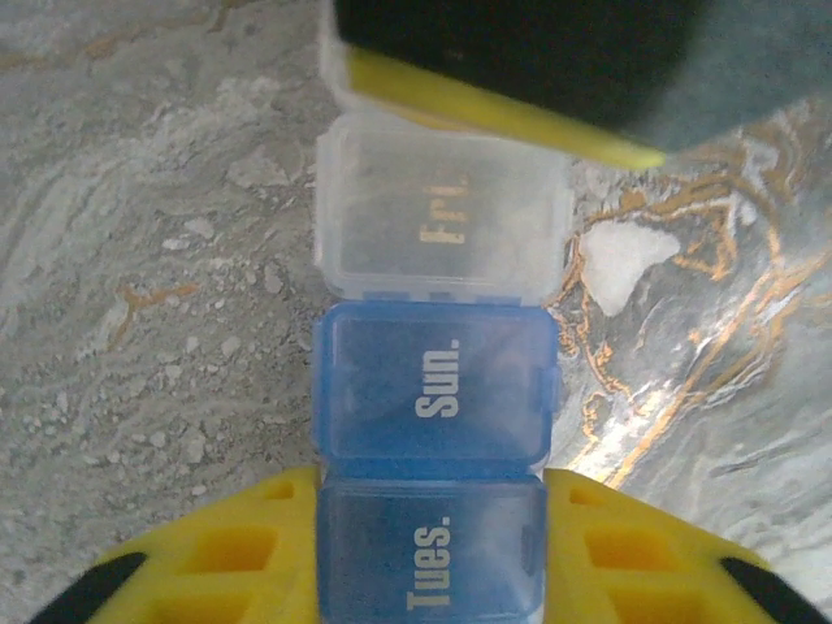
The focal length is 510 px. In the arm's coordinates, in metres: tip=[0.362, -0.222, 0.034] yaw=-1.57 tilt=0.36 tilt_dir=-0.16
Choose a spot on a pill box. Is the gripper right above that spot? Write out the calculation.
Pill box: pixel (436, 391)
Where the gripper would land: (429, 504)
Error right in the image: about 0.000 m
Error up in the image: about 0.023 m
Image right, in the arm's axes = (cos(yaw), sin(yaw)) = (cos(-1.57), sin(-1.57)) = (0.001, -1.000)
Image up, in the arm's axes = (-sin(yaw), cos(yaw)) = (1.000, 0.001)
Move = error right * image right + error up * image up = 0.000 * (0.001, -1.000) + 0.023 * (1.000, 0.001) = (0.023, 0.000) m
Goal = tip + move = (0.362, -0.222) + (0.023, 0.000) = (0.385, -0.222) m
Distance to move = sqrt(0.023^2 + 0.000^2) = 0.023 m
Lined up (within 0.02 m)? 0.023 >= 0.02, so no
